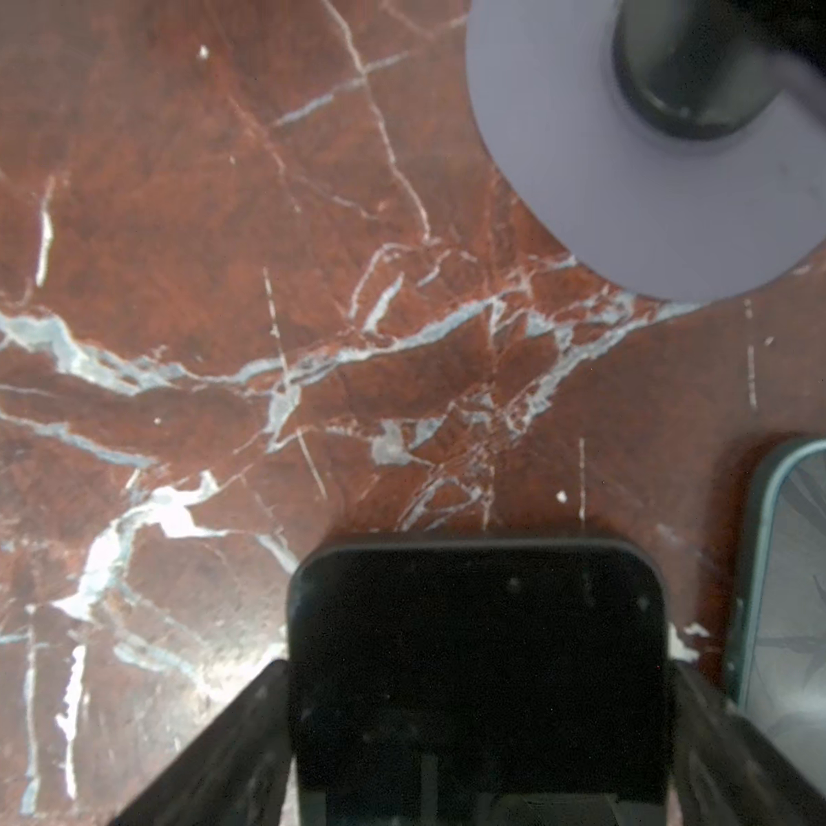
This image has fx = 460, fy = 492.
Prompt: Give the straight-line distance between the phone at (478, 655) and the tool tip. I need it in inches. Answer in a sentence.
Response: The separation between the fingertips and the phone at (478, 655) measures 0.5 in.

